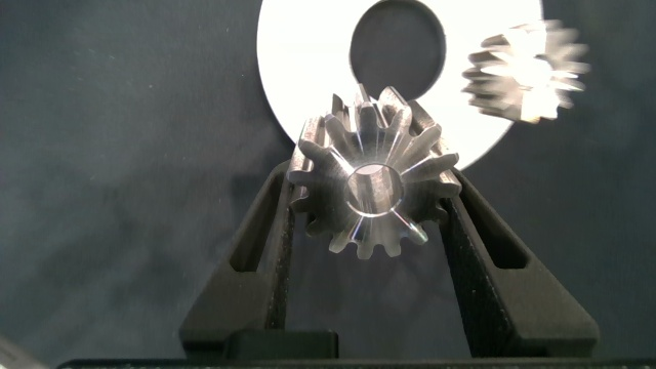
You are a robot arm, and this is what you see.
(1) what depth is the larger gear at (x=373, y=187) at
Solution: 3.9 in
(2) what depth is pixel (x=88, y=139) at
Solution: 7.1 in
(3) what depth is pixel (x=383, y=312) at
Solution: 8.4 in
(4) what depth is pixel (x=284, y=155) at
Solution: 7.3 in
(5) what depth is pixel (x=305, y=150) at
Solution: 3.6 in
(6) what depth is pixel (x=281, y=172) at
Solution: 4.3 in
